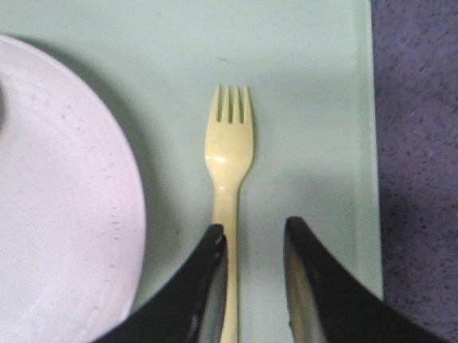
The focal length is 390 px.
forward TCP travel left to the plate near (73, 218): 77 mm
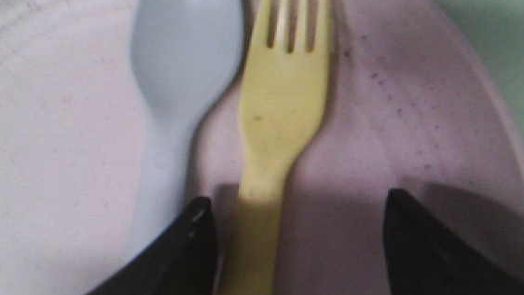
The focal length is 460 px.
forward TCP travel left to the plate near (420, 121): 27 mm
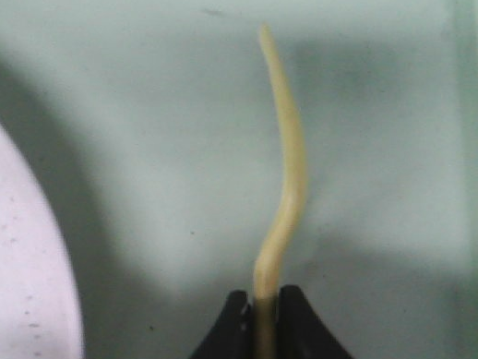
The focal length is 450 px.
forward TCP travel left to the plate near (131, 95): 45 mm
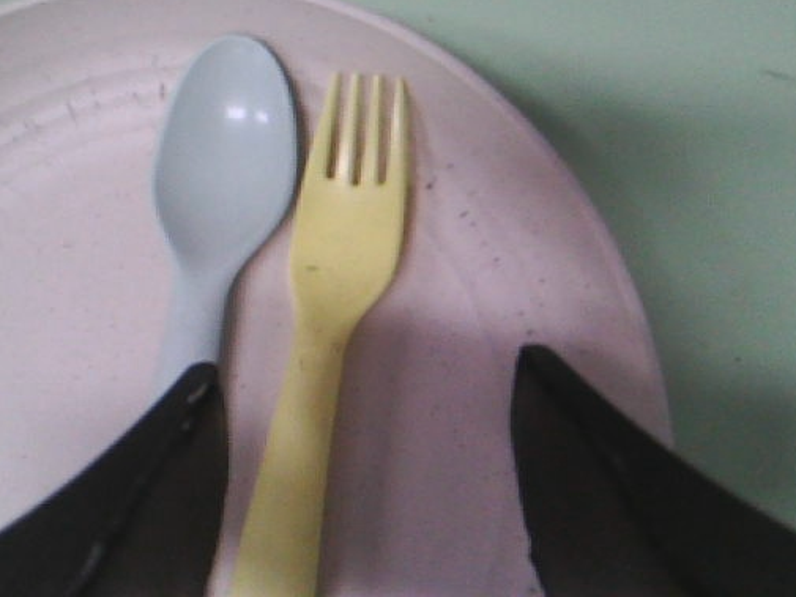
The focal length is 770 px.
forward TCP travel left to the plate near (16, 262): 67 mm
